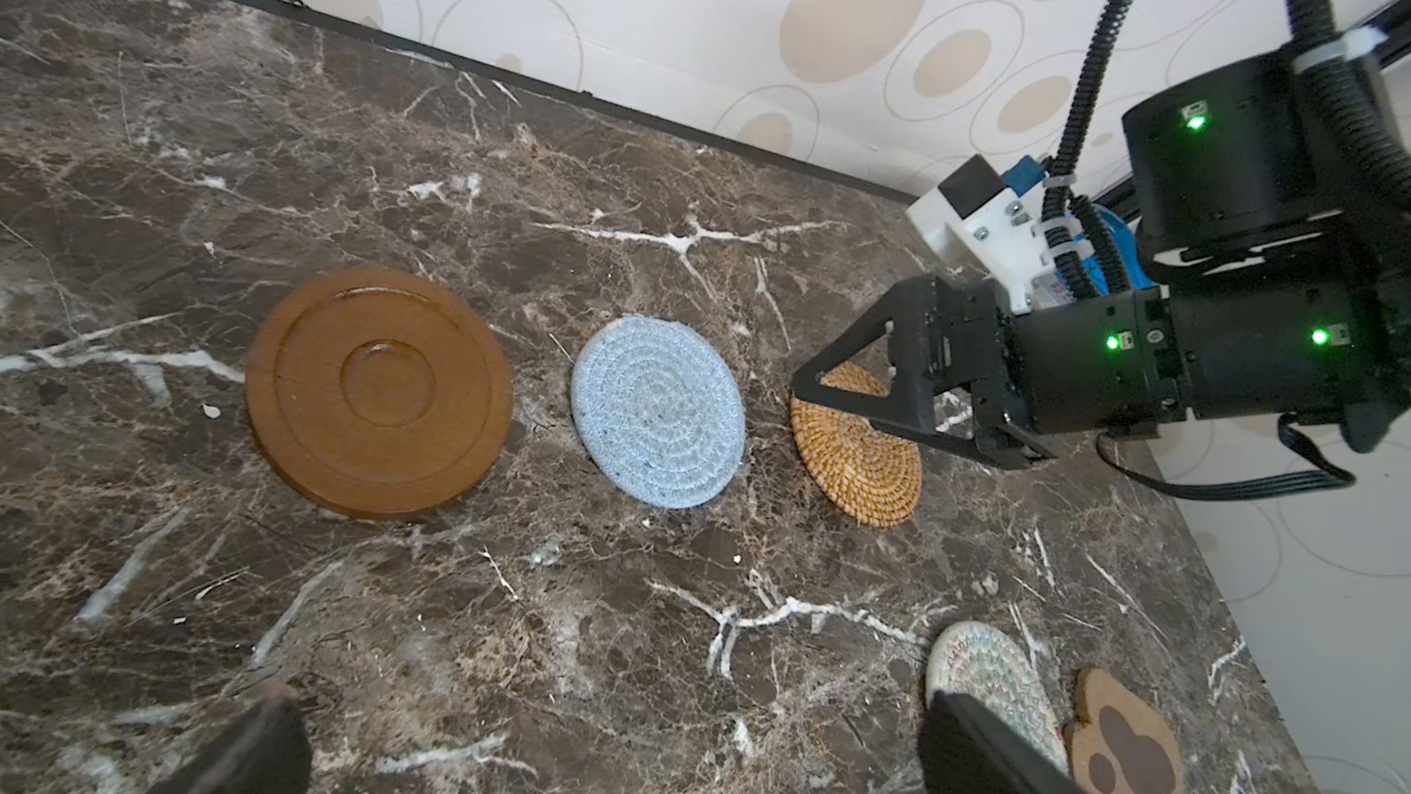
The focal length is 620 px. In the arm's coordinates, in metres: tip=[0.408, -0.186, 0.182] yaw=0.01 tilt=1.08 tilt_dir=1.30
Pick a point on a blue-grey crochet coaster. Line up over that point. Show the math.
Blue-grey crochet coaster: pixel (655, 392)
Going straight down, the gripper lands at: (405, 760)
Gap right in the image ≈ 0.105 m
Gap up in the image ≈ 0.163 m
Image right, in the arm's axes = (cos(yaw), sin(yaw)) = (cos(0.01), sin(0.01)) = (1.000, 0.010)
Image up, in the arm's axes = (-sin(yaw), cos(yaw)) = (-0.010, 1.000)
Move = gap right × image right + gap up × image up = 0.105 × (1.000, 0.010) + 0.163 × (-0.010, 1.000) = (0.103, 0.164) m
New position = tip + move = (0.408, -0.186) + (0.103, 0.164) = (0.511, -0.022) m
Distance to move = √(0.103² + 0.164²) = 0.194 m
Lined up to begin with (within 0.02 m)? 0.194 ≥ 0.02, so no
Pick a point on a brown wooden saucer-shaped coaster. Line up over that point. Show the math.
Brown wooden saucer-shaped coaster: pixel (377, 369)
Going straight down, the gripper lands at: (405, 760)
Gap right in the image ≈ -0.036 m
Gap up in the image ≈ 0.139 m
Image right, in the arm's axes = (cos(yaw), sin(yaw)) = (cos(0.01), sin(0.01)) = (1.000, 0.010)
Image up, in the arm's axes = (-sin(yaw), cos(yaw)) = (-0.010, 1.000)
Move = gap right × image right + gap up × image up = -0.036 × (1.000, 0.010) + 0.139 × (-0.010, 1.000) = (-0.037, 0.139) m
New position = tip + move = (0.408, -0.186) + (-0.037, 0.139) = (0.371, -0.047) m
Distance to move = √((-0.037)² + 0.139²) = 0.144 m
Lined up to begin with (within 0.02 m)? 0.144 ≥ 0.02, so no
